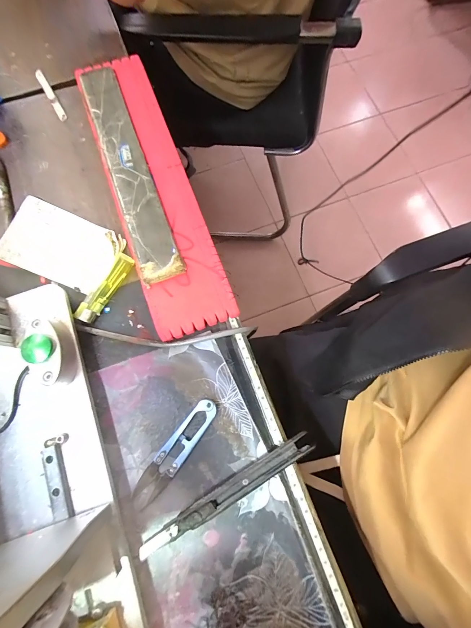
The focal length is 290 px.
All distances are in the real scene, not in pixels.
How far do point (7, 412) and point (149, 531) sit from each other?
15.8 centimetres

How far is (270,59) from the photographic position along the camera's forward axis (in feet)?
1.695

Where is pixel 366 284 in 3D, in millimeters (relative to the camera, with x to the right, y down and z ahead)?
(173, -38, 382)

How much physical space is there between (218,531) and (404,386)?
26.3 centimetres

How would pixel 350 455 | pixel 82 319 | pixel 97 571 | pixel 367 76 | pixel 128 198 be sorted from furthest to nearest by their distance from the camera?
pixel 367 76, pixel 350 455, pixel 128 198, pixel 82 319, pixel 97 571

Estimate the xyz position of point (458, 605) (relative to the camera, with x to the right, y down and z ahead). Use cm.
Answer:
(22.8, 29.7, 29.4)

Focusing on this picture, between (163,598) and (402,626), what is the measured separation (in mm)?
294

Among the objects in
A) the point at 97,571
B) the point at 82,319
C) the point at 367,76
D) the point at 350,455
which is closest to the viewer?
the point at 97,571

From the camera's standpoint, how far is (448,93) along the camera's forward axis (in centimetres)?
116.2

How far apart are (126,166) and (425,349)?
368 mm

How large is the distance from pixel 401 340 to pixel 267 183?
0.882 m

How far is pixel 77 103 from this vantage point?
0.344m

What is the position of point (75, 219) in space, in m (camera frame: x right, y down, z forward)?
(-0.164, -0.097, 0.296)

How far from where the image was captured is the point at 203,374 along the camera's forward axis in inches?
10.85

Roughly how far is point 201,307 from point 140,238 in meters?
0.094

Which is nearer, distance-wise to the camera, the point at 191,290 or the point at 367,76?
the point at 191,290

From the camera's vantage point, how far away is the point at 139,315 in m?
0.286

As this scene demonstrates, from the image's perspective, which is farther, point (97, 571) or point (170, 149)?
point (170, 149)

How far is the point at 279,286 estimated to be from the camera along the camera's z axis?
1029 mm

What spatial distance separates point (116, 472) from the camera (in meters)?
0.254

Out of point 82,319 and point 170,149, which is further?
point 170,149

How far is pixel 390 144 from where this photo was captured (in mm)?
1188

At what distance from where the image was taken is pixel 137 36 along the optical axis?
16.74 inches
